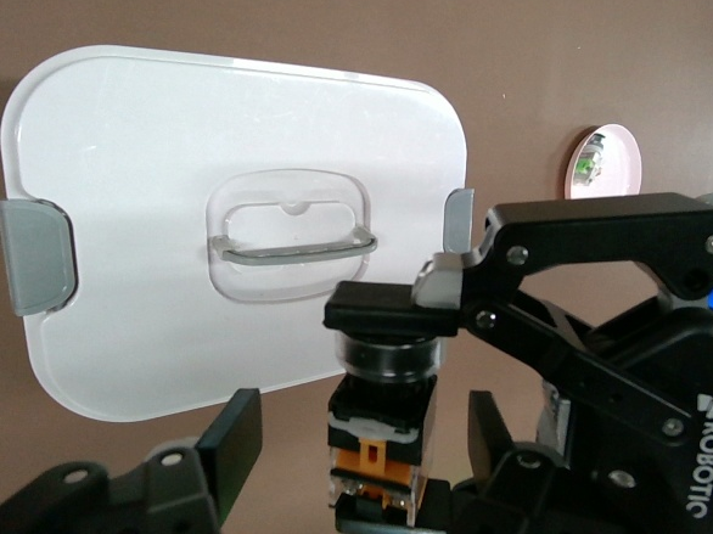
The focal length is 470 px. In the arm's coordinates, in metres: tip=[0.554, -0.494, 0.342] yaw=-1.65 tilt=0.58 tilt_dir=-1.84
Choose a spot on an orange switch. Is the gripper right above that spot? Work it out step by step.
Orange switch: pixel (377, 431)
Going straight down, the gripper lands at: (363, 425)
Offset right in the picture ~ -0.013 m (measured parallel to the ground, though from here the point appears right of the landing spot)
Offset up in the picture ~ 0.019 m
Picture right, in the arm's axes = (cos(yaw), sin(yaw)) = (cos(-1.65), sin(-1.65)) = (-0.079, -0.997)
Picture up, in the arm's axes = (-sin(yaw), cos(yaw)) = (0.997, -0.079)
Move = offset right * picture right + offset up * picture up = -0.013 * (-0.079, -0.997) + 0.019 * (0.997, -0.079) = (0.020, 0.011) m
Goal = tip + move = (0.554, -0.494) + (0.020, 0.011) = (0.574, -0.483) m
Length of the move = sqrt(0.020**2 + 0.011**2) = 0.023 m
Lined up (within 0.02 m)? 0.023 >= 0.02, so no
